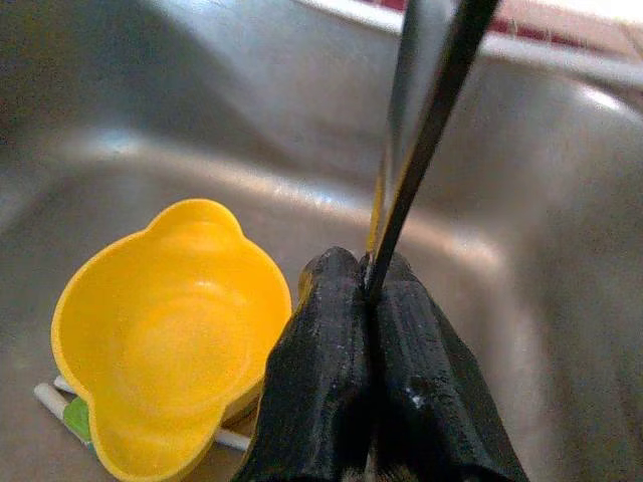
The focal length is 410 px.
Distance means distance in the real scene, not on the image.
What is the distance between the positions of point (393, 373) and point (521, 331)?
0.689ft

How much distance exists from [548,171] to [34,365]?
28.9 centimetres

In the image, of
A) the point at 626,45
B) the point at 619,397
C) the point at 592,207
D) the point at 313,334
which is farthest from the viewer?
the point at 626,45

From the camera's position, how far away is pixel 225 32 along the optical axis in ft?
0.77

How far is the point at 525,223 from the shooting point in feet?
0.80

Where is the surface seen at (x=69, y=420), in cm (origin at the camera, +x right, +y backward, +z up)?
(-10.9, -17.6, -8.0)

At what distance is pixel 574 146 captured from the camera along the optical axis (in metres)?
0.21

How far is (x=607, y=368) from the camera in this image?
0.18 m

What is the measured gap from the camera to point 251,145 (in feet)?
0.92

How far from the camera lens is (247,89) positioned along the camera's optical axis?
254 mm

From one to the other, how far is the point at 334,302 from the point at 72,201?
0.27 meters

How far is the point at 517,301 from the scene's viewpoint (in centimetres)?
24.5

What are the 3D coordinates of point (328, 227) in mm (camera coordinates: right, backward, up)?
(7, -288, 7)

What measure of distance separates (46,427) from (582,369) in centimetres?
25.4

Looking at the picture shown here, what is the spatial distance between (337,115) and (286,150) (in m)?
0.04

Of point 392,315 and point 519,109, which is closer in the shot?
point 392,315

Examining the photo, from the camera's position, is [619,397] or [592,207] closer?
[619,397]

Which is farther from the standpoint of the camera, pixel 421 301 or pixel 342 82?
pixel 342 82

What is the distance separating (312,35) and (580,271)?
195mm

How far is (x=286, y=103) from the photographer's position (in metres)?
0.25

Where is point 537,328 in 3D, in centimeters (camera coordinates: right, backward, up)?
(12.6, -22.9, -5.2)

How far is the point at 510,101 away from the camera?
0.22 m

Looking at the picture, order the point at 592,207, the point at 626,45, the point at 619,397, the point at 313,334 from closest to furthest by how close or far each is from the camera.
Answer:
the point at 313,334
the point at 619,397
the point at 592,207
the point at 626,45
